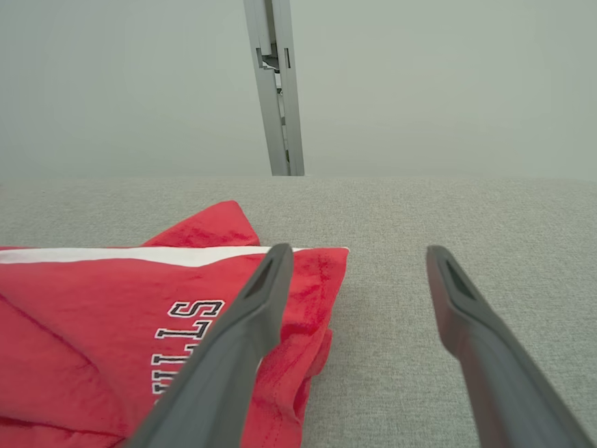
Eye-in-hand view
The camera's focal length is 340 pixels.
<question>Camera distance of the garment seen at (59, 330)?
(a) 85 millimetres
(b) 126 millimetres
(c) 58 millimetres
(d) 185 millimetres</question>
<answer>d</answer>
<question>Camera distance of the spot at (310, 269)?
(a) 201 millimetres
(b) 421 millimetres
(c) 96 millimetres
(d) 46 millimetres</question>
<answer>a</answer>
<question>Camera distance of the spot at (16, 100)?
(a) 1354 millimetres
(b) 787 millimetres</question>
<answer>b</answer>
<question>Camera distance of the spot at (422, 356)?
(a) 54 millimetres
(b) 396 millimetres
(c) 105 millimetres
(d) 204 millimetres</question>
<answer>d</answer>
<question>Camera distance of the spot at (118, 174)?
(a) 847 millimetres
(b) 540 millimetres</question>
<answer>a</answer>
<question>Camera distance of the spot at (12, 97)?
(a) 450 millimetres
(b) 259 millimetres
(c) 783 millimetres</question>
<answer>c</answer>
